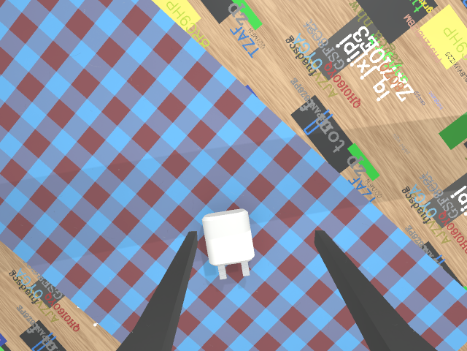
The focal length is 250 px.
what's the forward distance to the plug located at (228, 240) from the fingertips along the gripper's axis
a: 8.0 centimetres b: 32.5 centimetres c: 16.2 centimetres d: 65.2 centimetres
a
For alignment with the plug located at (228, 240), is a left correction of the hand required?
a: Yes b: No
a
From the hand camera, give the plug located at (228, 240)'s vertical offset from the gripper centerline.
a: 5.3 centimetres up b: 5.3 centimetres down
b
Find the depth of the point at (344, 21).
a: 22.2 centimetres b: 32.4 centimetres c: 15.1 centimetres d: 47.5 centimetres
a
